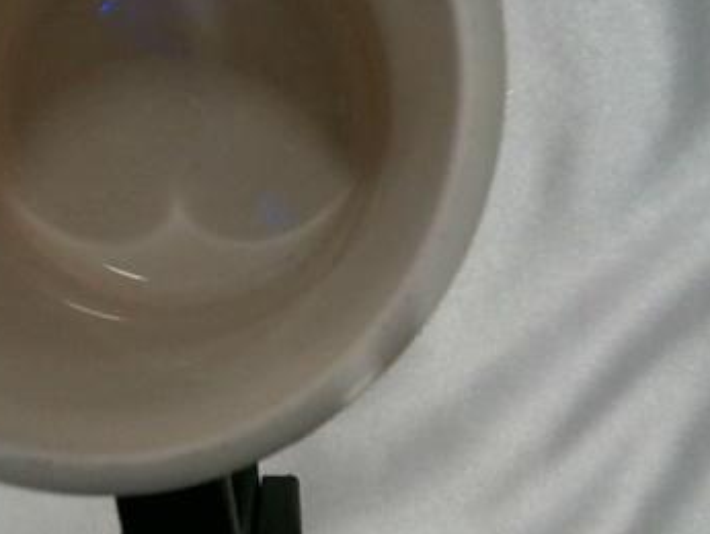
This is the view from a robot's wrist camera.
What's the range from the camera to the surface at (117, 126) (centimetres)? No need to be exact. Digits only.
16
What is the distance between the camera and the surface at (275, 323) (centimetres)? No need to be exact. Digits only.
15
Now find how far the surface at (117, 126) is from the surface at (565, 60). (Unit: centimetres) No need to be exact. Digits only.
10
